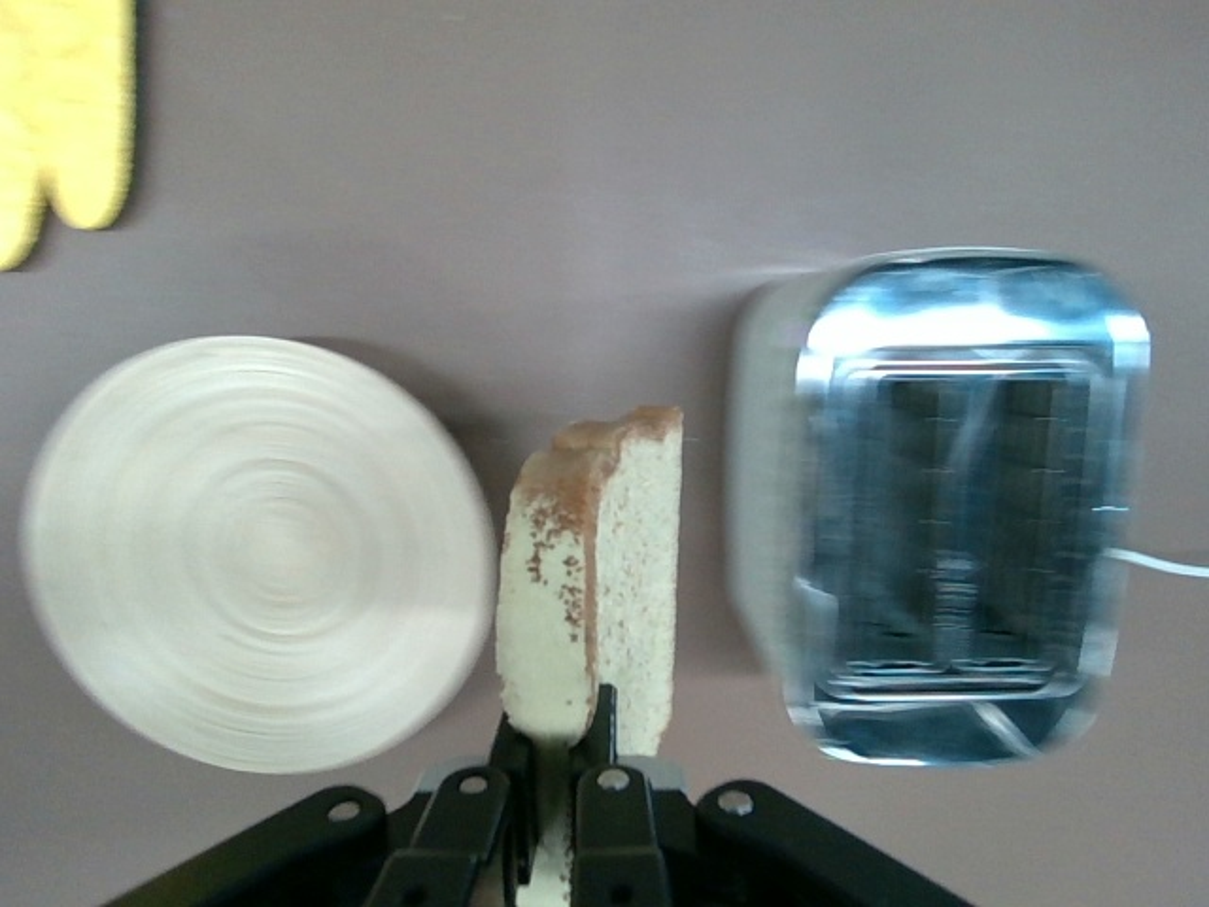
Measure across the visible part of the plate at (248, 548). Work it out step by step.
Actual size ≈ 30.6 cm
Opposite edges: (257, 337), (257, 771)
Apparent size = 771 - 337 = 434 px
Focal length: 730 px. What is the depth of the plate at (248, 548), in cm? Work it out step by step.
Depth = focal length * actual size / apparent size = 730 * 30.6 / 434 = 51.5 cm
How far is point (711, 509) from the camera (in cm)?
51.5
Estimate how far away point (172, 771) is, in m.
0.55
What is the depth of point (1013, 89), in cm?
47.4
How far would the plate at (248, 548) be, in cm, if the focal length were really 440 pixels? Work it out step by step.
Depth = focal length * actual size / apparent size = 440 * 30.6 / 434 = 31.0 cm
